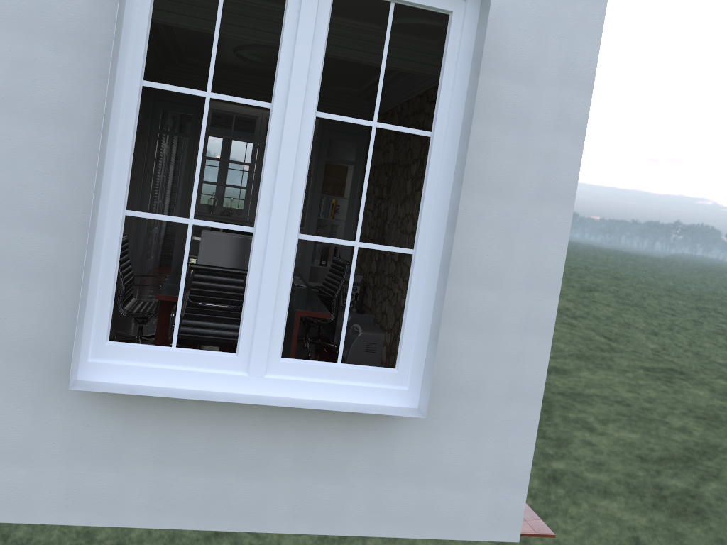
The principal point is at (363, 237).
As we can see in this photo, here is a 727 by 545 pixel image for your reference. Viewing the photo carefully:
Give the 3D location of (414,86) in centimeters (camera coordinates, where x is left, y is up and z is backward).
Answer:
(-51, 150, -627)

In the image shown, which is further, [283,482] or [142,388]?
[283,482]

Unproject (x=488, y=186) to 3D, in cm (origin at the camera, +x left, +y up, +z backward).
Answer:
(-61, 25, -307)

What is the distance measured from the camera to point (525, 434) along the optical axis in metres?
3.20

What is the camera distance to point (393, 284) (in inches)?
245

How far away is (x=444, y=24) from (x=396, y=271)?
2.48 metres

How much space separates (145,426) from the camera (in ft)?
9.27

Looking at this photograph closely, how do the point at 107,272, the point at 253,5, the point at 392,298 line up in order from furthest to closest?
the point at 392,298
the point at 253,5
the point at 107,272

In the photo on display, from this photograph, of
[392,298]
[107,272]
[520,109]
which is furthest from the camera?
[392,298]

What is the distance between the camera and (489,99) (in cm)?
303

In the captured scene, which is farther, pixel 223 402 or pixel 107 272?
pixel 223 402

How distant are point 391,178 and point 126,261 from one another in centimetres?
289

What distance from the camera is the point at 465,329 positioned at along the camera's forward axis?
3.10 m

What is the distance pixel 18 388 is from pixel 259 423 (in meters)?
1.05

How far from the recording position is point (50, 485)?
2.76 metres

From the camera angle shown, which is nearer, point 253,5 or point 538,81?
point 538,81

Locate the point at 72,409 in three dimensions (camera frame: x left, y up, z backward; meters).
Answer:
(1.28, -0.76, -2.76)

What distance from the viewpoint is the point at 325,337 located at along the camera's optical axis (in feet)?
24.4

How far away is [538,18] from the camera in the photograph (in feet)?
10.0

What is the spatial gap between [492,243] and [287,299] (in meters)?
1.05

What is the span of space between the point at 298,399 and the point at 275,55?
14.9 feet

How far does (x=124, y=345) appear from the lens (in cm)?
267

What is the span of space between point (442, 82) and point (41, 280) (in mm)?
1962
